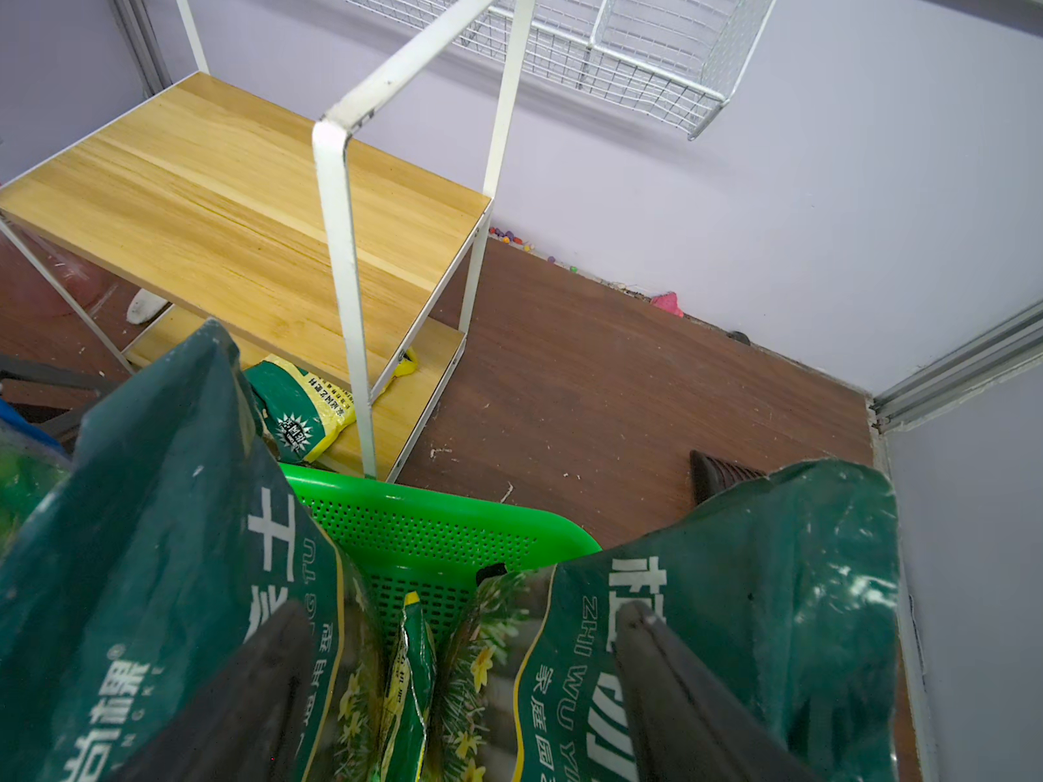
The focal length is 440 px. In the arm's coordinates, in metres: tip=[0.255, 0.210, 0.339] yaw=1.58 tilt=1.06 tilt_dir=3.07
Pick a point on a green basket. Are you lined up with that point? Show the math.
Green basket: at (420, 539)
Going straight down, the gripper lands at: (411, 673)
Offset right in the picture ≈ 0.005 m
Offset up in the picture ≈ 0.093 m
Picture right, in the arm's axes = (cos(yaw), sin(yaw)) = (cos(1.58), sin(1.58)) = (-0.009, 1.000)
Picture up, in the arm's axes = (-sin(yaw), cos(yaw)) = (-1.000, -0.009)
Move = offset right * picture right + offset up * picture up = 0.005 * (-0.009, 1.000) + 0.093 * (-1.000, -0.009) = (-0.093, 0.004) m
Goal = tip + move = (0.255, 0.210) + (-0.093, 0.004) = (0.162, 0.214) m
Length of the move = sqrt((-0.093)^2 + 0.004^2) = 0.093 m
Lined up (within 0.02 m)? 0.093 >= 0.02, so no
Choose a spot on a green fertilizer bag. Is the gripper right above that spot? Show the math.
Green fertilizer bag: at (154, 560)
Going straight down, the gripper lands at: (411, 673)
Offset right in the picture ≈ -0.078 m
Offset up in the picture ≈ 0.016 m
Picture right, in the arm's axes = (cos(yaw), sin(yaw)) = (cos(1.58), sin(1.58)) = (-0.009, 1.000)
Picture up, in the arm's axes = (-sin(yaw), cos(yaw)) = (-1.000, -0.009)
Move = offset right * picture right + offset up * picture up = -0.078 * (-0.009, 1.000) + 0.016 * (-1.000, -0.009) = (-0.015, -0.078) m
Goal = tip + move = (0.255, 0.210) + (-0.015, -0.078) = (0.240, 0.132) m
Length of the move = sqrt((-0.015)^2 + (-0.078)^2) = 0.079 m
Lined up (within 0.02 m)? 0.079 >= 0.02, so no
